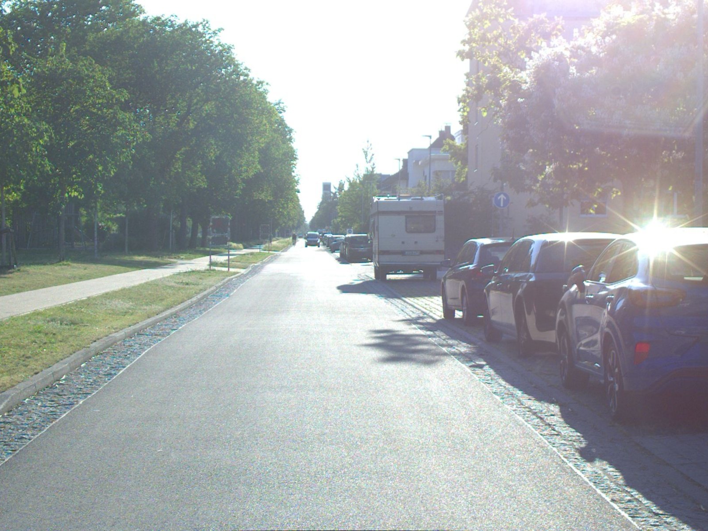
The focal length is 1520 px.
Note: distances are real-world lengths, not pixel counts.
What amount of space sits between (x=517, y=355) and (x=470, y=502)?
10202mm

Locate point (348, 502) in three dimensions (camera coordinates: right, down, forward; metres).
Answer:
(-0.03, 1.34, 8.64)

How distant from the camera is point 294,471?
971cm

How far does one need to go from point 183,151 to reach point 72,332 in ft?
196

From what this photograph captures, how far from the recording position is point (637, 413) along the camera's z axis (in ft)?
38.9

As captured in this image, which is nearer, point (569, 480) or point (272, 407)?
point (569, 480)

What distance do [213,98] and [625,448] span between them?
69.9 m

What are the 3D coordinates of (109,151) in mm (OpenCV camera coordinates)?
(-8397, -3872, 51960)

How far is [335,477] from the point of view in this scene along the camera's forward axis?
936cm

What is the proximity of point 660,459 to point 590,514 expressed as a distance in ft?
7.38

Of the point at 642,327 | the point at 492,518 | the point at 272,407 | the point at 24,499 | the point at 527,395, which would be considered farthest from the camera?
the point at 527,395

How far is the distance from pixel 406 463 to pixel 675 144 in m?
20.4

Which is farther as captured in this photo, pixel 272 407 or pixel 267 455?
pixel 272 407

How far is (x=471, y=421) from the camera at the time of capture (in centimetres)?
1235

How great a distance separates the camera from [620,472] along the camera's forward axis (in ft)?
33.0

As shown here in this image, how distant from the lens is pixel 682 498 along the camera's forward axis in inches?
359

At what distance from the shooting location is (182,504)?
843 centimetres

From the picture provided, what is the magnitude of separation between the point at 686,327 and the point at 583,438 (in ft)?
3.75

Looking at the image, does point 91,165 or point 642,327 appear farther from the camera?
point 91,165

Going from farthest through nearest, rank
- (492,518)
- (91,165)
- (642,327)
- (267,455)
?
(91,165) → (642,327) → (267,455) → (492,518)

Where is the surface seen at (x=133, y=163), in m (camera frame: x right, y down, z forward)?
(-8.99, -4.13, 61.69)

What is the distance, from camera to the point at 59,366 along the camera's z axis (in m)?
15.9

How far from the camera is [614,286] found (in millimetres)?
13243
